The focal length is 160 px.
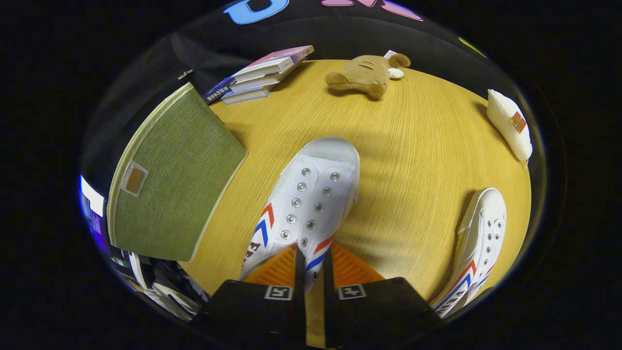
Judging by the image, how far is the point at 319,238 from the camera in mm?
119

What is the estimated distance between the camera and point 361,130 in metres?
0.235

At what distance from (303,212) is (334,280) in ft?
0.223

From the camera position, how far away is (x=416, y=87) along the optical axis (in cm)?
26.9

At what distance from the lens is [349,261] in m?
0.103

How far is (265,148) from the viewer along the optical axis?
25.9 centimetres

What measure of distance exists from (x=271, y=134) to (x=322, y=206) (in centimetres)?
20.9

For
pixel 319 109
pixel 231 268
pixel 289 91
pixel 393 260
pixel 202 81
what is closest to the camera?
pixel 393 260

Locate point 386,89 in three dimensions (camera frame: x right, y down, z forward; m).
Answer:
(0.146, -0.217, 0.251)

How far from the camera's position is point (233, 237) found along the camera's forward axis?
0.625 feet

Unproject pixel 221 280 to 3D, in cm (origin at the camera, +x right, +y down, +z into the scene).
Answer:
(-13.5, 16.4, 15.6)

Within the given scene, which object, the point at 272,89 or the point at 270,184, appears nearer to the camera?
the point at 270,184

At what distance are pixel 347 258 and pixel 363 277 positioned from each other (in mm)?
28

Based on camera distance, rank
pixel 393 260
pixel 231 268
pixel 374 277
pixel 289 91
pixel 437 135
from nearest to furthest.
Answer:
1. pixel 374 277
2. pixel 393 260
3. pixel 231 268
4. pixel 437 135
5. pixel 289 91

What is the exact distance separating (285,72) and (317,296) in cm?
48.2

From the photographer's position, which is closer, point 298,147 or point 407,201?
point 407,201

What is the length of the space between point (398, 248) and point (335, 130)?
0.702ft

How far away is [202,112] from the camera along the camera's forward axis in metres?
0.145

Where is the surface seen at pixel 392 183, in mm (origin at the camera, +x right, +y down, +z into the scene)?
(96, 4, 182)

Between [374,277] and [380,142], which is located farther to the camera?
[380,142]

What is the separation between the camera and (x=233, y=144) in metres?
0.219

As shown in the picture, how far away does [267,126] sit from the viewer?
0.287 m

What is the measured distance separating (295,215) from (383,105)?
27.7 centimetres
